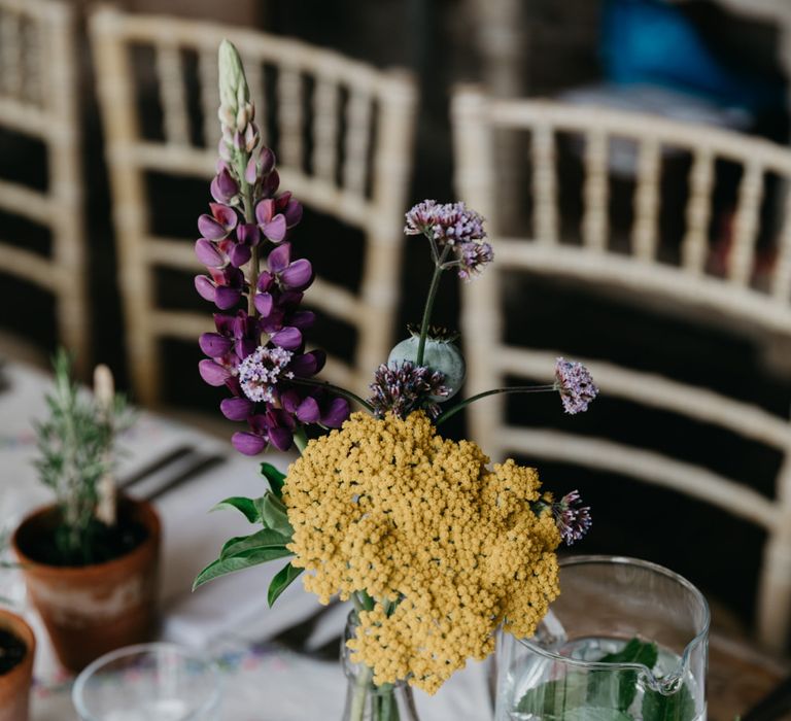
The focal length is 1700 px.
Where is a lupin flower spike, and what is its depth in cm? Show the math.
Position in the image: (269, 294)
Edge pixels: (226, 40), (278, 448)
Size in pixels = √((278 − 226)² + (448 − 40)²) = 411 px
Physical size ≈ 18.0 cm
Depth = focal length × physical size / size in pixels = 1700 × 18.0 / 411 = 74.5 cm
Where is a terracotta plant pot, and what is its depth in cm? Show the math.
Position in the image: (94, 591)
Edge pixels: (55, 649), (151, 507)
Size in pixels = √((151 − 55)² + (649 − 507)²) = 171 px
Physical size ≈ 10.1 cm
Depth = focal length × physical size / size in pixels = 1700 × 10.1 / 171 = 100.4 cm
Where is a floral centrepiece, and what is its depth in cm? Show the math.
Position in the image: (381, 454)
Edge pixels: (221, 47), (474, 655)
Size in pixels = √((474 − 221)² + (655 − 47)²) = 659 px
Physical size ≈ 28.3 cm
Depth = focal length × physical size / size in pixels = 1700 × 28.3 / 659 = 73.0 cm
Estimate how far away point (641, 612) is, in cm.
85.6
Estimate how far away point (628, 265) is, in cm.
139.3
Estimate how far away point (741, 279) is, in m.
1.34
